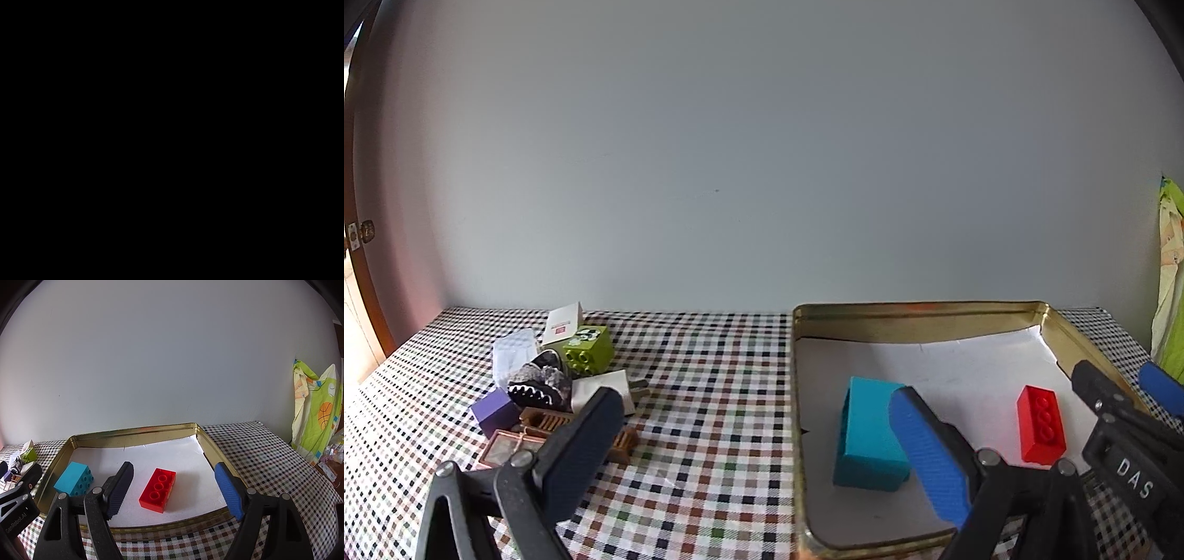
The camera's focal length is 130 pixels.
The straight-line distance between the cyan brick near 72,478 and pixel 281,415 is 717 mm.
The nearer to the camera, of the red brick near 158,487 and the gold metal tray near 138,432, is the red brick.
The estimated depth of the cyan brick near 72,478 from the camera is 143 mm.
